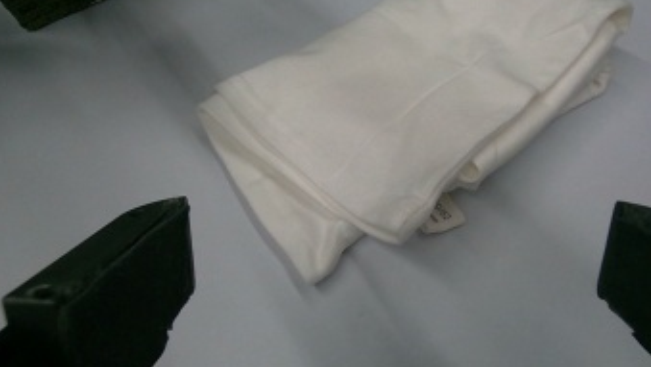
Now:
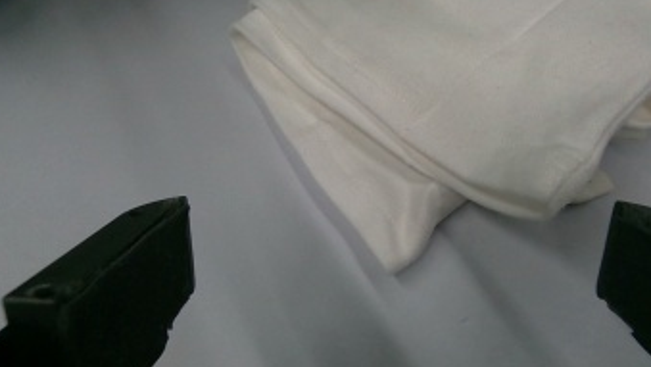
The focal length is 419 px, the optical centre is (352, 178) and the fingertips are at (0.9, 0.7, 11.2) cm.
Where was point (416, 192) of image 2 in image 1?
[330, 227]
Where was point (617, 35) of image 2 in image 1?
[457, 120]
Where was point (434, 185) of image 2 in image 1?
[342, 222]
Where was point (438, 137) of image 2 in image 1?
[344, 188]
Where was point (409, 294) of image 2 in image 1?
[325, 299]
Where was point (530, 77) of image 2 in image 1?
[404, 147]
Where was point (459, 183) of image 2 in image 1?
[356, 220]
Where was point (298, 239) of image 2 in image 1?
[248, 262]
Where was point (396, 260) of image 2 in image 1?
[313, 274]
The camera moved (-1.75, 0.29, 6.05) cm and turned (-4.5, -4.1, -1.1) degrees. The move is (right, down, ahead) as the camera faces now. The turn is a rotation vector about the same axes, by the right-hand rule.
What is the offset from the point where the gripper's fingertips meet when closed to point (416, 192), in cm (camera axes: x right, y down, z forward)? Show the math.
Same point in image 1: (330, 227)
Lens distortion: small
With the camera's turn undone = (330, 227) rotated by (4.5, 4.1, 1.1) degrees = (359, 194)
Disparity in x = 359 - 416 = -57 px
Pixels from centre = 359 - 352 = 7 px
Depth = (focal length × move right - pixels from centre × move ahead) / disparity = (419 × (-1.75) - 7 × 6.05) / (-57) = (-733.25 - 42.35) / (-57) = -775.6 / (-57) = 13.6 cm
Right of the camera = (x - centre x) × depth / focal length = (416 - 352) × 13.6 / 419 = 2.1 cm
Down from the camera = (y - centre y) × depth / focal length = (192 - 178) × 13.6 / 419 = 0.5 cm
From the fingertips = (right, down, depth) - fingertips = (2.1, 0.5, 13.6) - (0.9, 0.7, 11.2) = (1.2, -0.2, 2.4) cm
Would the fingertips close on that exact spot? no
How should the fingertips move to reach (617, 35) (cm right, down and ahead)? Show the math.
Same point in image 1: (457, 120)
Lens distortion: small
With the camera's turn undone = (457, 120) rotated by (4.5, 4.1, 1.1) degrees = (493, 87)
Disparity in x = 493 - 617 = -124 px
Pixels from centre = 493 - 352 = 141 px
Depth = (focal length × move right - pixels from centre × move ahead) / disparity = (419 × (-1.75) - 141 × 6.05) / (-124) = (-733.25 - 853.05) / (-124) = -1586.3 / (-124) = 12.8 cm
Right of the camera = (x - centre x) × depth / focal length = (617 - 352) × 12.8 / 419 = 8.1 cm
Down from the camera = (y - centre y) × depth / focal length = (35 - 178) × 12.8 / 419 = -4.4 cm
From the fingertips = (right, down, depth) - fingertips = (8.1, -4.4, 12.8) - (0.9, 0.7, 11.2) = (7.2, -5.1, 1.6) cm
Would the fingertips close on that exact spot? no
